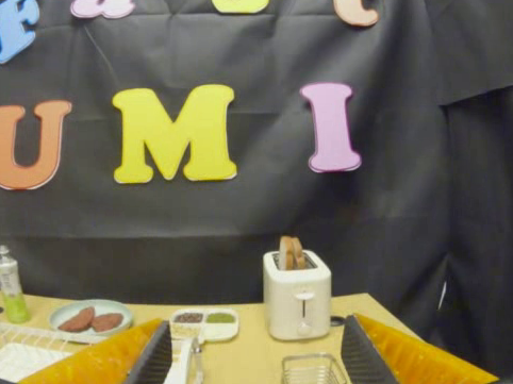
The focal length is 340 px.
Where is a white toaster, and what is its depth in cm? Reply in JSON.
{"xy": [294, 286], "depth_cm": 62.4}
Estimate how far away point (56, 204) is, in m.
0.87
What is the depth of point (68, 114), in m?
0.88
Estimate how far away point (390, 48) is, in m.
1.00
